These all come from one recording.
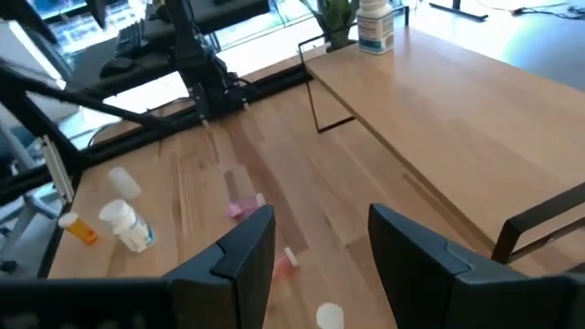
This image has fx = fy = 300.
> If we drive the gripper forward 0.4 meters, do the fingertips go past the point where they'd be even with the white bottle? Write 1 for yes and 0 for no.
1
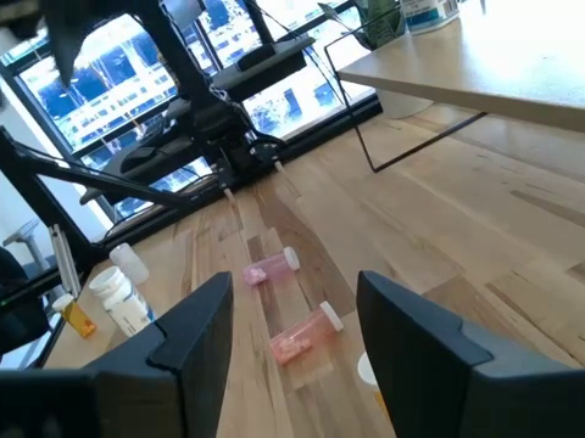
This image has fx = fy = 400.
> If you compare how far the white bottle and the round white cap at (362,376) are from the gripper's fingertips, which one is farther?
white bottle
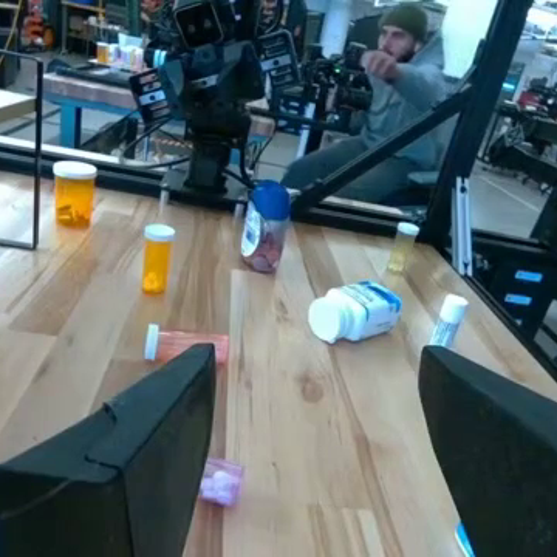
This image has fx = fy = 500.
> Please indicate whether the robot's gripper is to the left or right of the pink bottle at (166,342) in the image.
right
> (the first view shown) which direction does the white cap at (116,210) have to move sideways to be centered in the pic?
right
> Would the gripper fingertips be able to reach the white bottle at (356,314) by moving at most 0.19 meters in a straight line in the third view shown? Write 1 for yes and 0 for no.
0
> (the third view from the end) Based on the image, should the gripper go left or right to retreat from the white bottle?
right
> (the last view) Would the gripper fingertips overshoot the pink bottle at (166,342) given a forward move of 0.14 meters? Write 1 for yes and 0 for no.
0
